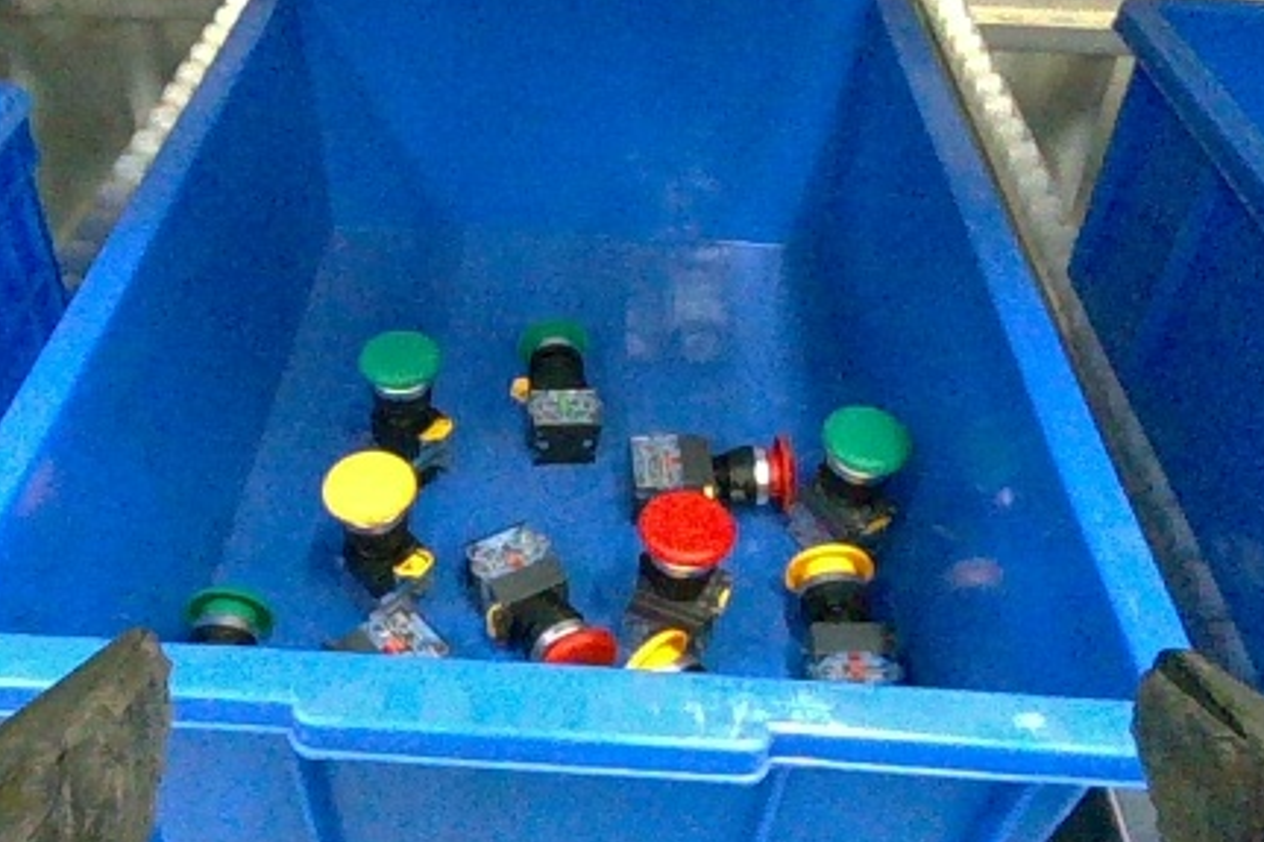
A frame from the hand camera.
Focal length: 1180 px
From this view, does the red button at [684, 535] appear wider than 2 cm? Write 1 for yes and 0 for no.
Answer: 1
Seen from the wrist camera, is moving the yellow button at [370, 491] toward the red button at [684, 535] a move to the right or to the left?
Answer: Right
